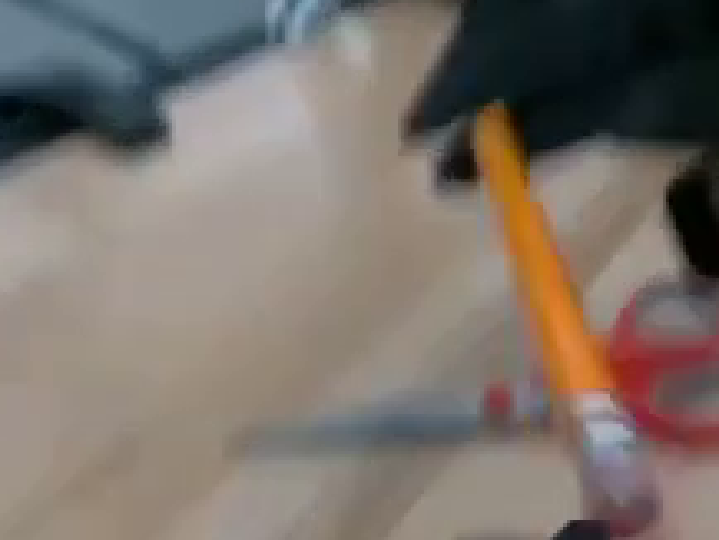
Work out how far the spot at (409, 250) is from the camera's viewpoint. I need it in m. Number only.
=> 0.398
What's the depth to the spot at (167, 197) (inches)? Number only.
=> 15.8
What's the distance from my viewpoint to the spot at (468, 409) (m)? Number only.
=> 0.329
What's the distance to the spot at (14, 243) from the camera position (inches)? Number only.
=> 14.5
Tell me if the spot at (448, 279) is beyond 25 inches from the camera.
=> no
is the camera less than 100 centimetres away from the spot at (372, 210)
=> yes
